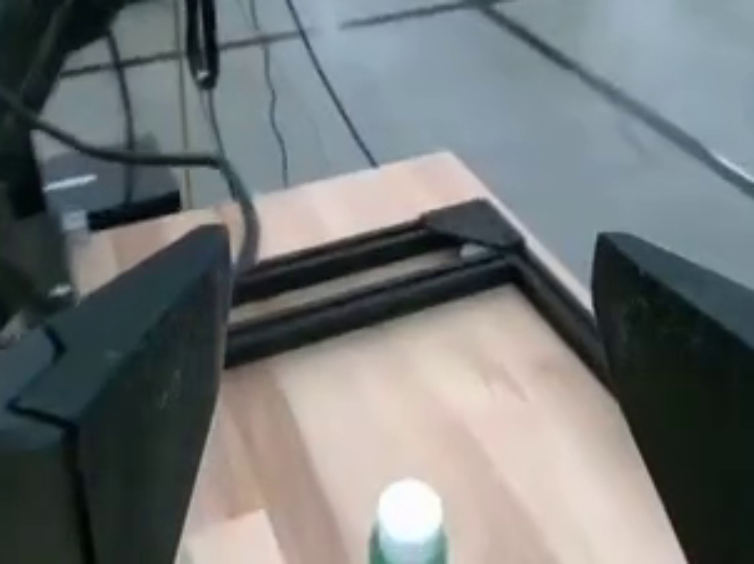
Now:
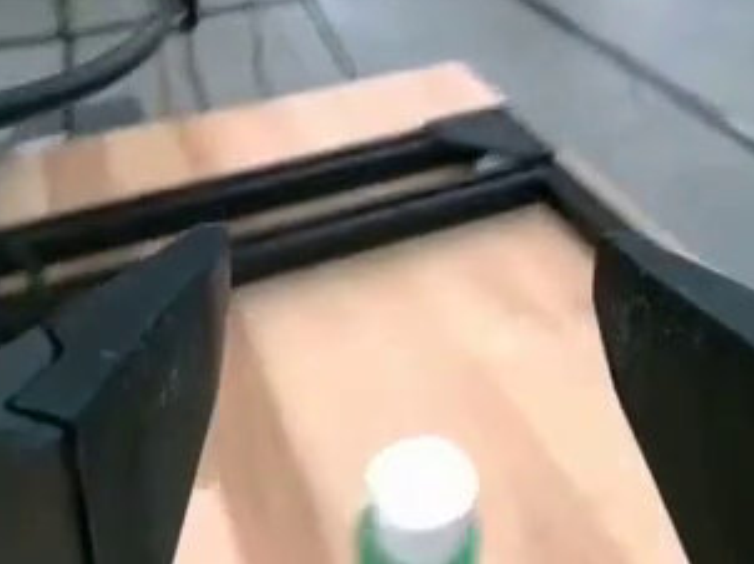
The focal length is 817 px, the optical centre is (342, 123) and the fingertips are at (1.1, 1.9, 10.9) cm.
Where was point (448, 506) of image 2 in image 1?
[427, 525]
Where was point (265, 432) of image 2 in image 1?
[303, 479]
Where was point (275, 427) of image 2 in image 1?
[310, 474]
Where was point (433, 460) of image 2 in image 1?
[412, 492]
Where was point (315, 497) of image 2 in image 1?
[340, 526]
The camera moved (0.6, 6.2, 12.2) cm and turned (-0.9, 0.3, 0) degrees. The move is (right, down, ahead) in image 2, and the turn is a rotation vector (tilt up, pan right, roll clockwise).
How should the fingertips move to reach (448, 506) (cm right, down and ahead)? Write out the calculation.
Same point in image 1: (427, 525)
Lens distortion: small, but there's too little parallax to triangulate reliably
Depth by eye ≈ 20.9 cm
Right of the camera = (x − centre x) × depth ÷ focal length = (448 − 342) × 20.9 ÷ 817 = 2.7 cm
Down from the camera = (y − centre y) × depth ÷ focal length = (506 − 123) × 20.9 ÷ 817 = 9.8 cm
Offset = (right, down, depth) − fingertips = (2.7, 9.8, 20.9) − (1.1, 1.9, 10.9) = (1.6, 7.9, 10.0) cm
Between the fingers? no
